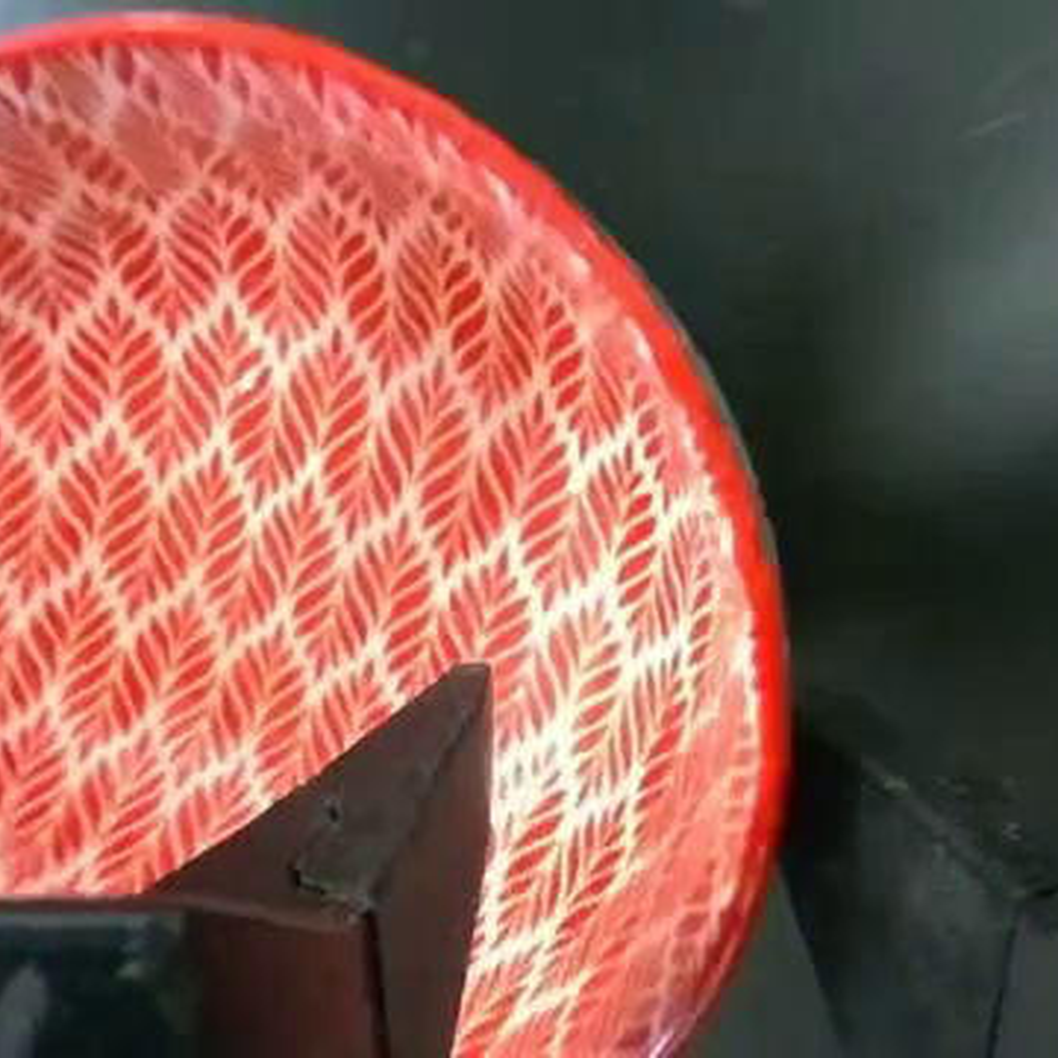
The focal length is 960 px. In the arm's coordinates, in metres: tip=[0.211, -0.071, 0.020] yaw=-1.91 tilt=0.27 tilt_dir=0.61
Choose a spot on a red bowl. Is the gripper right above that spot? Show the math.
Red bowl: pixel (224, 486)
Spot straight below the gripper: (628, 703)
Error right in the image ≈ -0.056 m
Error up in the image ≈ 0.021 m
Image right, in the arm's axes = (cos(yaw), sin(yaw)) = (cos(-1.91), sin(-1.91)) = (-0.333, -0.943)
Image up, in the arm's axes = (-sin(yaw), cos(yaw)) = (0.943, -0.333)
Move = error right · image right + error up · image up = -0.056 · (-0.333, -0.943) + 0.021 · (0.943, -0.333) = (0.038, 0.046) m
Goal = tip + move = (0.211, -0.071) + (0.038, 0.046) = (0.249, -0.025) m
Length of the move = √(0.038² + 0.046²) = 0.060 m
Lined up (within 0.02 m)? 0.060 ≥ 0.02, so no
